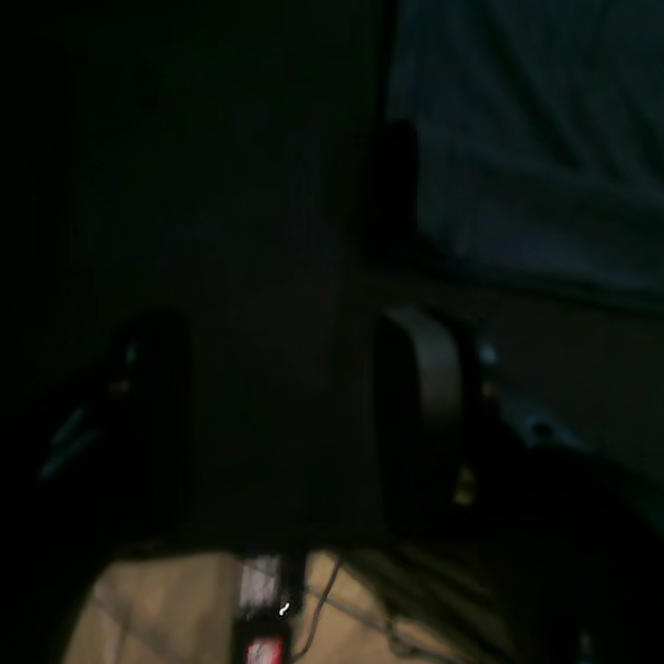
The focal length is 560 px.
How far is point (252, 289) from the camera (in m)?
0.188
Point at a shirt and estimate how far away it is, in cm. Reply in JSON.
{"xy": [652, 154], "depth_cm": 26.2}
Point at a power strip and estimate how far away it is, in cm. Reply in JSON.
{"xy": [263, 652], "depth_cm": 87.9}
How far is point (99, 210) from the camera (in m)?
0.170
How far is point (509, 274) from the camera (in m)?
0.231
